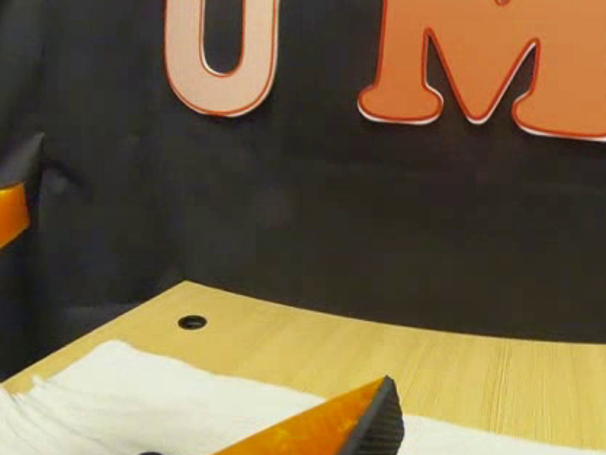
| the spot at 480,387-the spot at 186,448 closer to camera | spot at 186,448 |
| line length the spot at 186,448 to the spot at 480,387 (cm) | 40 |
| the spot at 316,9 distance from viewpoint (cm) | 57 |
| the spot at 423,186 distance from lens (cm) | 60 |
| larger camera distance the spot at 215,70 or the spot at 486,212 | spot at 215,70 |
| sensor-to-spot at 237,66 distance (cm) | 67 |
| the spot at 423,186 ↔ the spot at 316,9 distance (cm) | 31 |
